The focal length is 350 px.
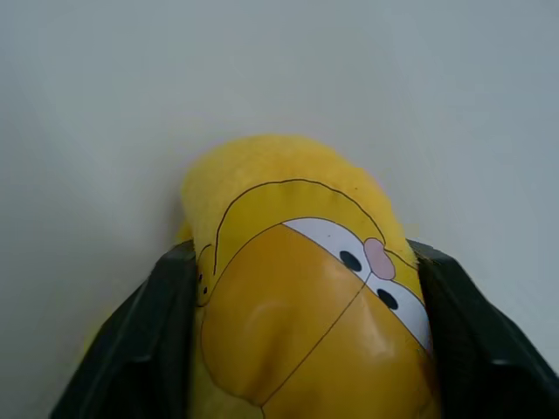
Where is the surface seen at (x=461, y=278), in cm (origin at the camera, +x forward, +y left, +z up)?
(7.4, -4.0, -1.5)

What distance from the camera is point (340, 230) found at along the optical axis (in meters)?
0.076

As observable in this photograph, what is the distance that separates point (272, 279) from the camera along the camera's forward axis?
6.7 cm

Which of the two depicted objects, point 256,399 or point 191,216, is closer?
point 256,399

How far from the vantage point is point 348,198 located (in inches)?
3.29

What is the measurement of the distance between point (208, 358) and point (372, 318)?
0.033 metres

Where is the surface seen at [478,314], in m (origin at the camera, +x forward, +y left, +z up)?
(0.065, -0.039, -0.020)

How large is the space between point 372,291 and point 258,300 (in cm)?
2.3

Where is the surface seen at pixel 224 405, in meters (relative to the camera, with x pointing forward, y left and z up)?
(0.065, 0.009, -0.037)

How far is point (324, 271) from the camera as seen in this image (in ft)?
0.223

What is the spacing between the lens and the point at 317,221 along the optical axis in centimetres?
7.5

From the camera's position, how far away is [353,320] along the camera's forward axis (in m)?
0.065

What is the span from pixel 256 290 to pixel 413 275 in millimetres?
37

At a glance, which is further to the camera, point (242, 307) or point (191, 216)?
point (191, 216)

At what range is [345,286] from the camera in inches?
2.65

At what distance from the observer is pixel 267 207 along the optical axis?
0.077m

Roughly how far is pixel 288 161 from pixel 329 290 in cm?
3.7

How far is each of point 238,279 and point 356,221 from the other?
0.100ft

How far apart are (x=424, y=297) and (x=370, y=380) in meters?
0.025

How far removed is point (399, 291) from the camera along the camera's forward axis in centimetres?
7.3

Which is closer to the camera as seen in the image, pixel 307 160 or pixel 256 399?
pixel 256 399
